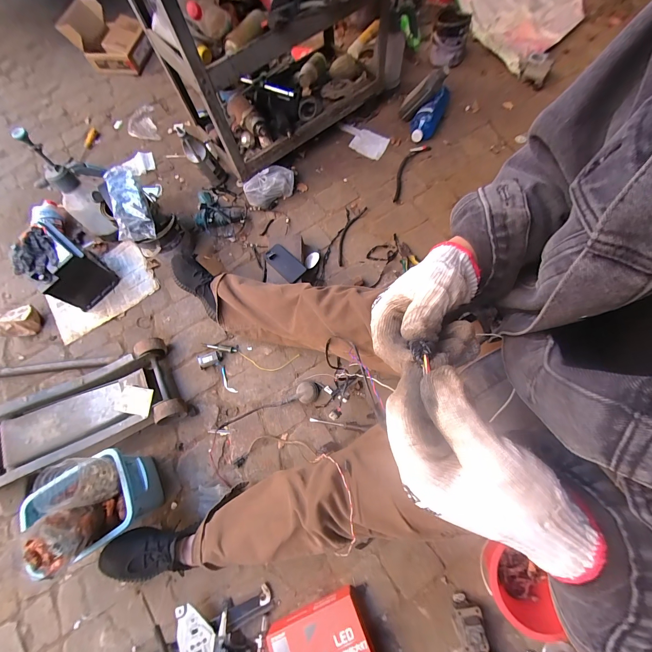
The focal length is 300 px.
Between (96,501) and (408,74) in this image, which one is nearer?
(96,501)

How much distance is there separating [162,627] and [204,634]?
0.10 meters

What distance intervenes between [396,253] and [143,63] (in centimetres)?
137.9

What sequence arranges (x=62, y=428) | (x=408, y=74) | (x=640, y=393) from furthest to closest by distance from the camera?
(x=408, y=74), (x=62, y=428), (x=640, y=393)

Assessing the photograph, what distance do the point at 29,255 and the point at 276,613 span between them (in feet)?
3.86

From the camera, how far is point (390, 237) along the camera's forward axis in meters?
1.05

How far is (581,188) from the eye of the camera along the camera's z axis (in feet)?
0.68

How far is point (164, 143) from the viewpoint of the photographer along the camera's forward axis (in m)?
1.19

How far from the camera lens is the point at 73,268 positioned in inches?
35.47

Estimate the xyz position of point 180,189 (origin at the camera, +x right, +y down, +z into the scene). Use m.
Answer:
(-0.563, -0.530, 1.151)

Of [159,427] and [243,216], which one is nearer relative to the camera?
[159,427]

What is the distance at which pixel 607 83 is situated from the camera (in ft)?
0.76

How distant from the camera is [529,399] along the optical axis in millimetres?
203

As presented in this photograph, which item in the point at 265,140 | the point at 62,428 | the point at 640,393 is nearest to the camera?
the point at 640,393

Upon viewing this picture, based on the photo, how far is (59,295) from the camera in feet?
3.02

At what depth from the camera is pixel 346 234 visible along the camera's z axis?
1.06 m

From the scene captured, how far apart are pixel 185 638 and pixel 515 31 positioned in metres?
2.54

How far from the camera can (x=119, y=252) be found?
107.0 cm

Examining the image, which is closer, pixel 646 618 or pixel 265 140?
pixel 646 618

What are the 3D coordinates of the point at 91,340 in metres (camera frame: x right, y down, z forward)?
(-0.779, 0.049, 0.988)

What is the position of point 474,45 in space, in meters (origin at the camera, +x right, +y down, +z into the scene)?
(0.713, -1.346, 1.427)

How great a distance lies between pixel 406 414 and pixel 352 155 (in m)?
1.24

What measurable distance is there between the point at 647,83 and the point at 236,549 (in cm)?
85.3
